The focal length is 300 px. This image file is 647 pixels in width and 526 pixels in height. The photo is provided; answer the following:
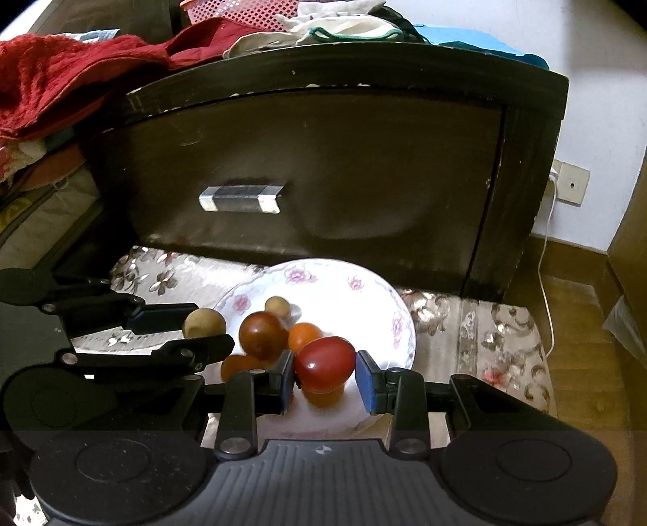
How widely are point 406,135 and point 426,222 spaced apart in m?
0.080

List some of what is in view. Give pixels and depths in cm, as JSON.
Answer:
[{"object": "dark red-brown fruit", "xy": [263, 334], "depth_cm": 22.8}, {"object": "floral-patterned cloth", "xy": [485, 331], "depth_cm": 24.5}, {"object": "glossy red fruit", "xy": [324, 363], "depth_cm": 13.0}]

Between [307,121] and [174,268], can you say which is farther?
[174,268]

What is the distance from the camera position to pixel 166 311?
16.8cm

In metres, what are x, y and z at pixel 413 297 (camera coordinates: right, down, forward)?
(0.083, 0.012, 0.278)

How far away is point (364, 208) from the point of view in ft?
0.832

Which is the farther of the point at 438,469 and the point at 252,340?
the point at 252,340

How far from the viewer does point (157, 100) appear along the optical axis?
0.214 metres

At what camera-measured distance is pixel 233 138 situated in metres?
0.236

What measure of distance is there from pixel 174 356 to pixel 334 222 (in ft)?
0.629

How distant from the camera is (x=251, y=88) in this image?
194mm

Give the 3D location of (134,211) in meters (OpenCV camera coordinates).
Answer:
(-0.267, -0.103, 0.347)

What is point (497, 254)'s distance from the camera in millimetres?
239

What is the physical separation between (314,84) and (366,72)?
0.130ft

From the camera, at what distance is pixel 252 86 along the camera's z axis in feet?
0.634

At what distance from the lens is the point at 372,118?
0.193 metres

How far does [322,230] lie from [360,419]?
0.177m

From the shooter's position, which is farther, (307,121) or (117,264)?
(117,264)
